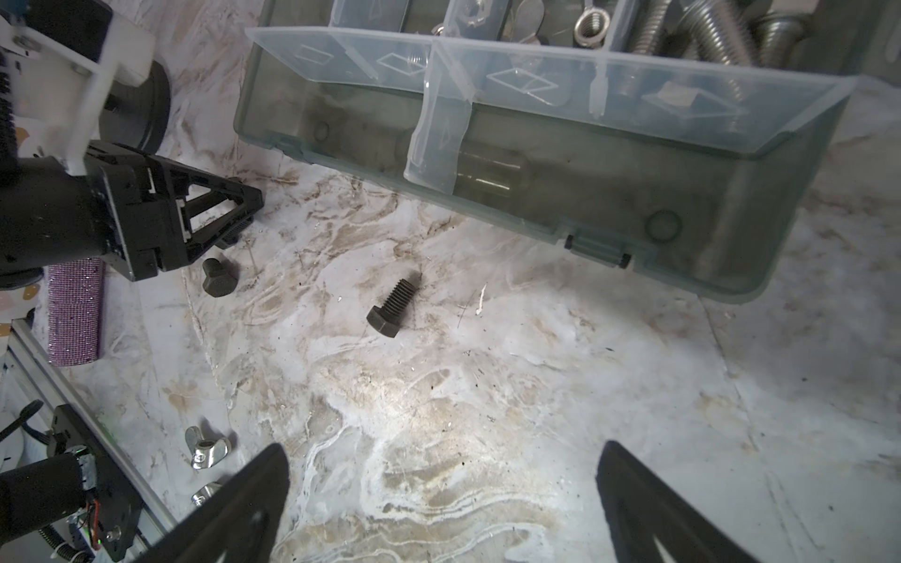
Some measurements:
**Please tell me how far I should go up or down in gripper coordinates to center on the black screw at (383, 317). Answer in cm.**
Go 2.1 cm down.

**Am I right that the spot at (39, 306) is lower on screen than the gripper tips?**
No.

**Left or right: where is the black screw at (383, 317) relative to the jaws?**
left

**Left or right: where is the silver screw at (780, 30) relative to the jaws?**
right

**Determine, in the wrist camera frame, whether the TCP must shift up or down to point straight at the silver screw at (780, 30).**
Shift up.

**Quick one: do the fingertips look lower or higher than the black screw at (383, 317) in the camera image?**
The fingertips are lower in the camera image.

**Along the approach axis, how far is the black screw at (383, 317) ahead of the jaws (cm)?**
The black screw at (383, 317): 10.5 cm.

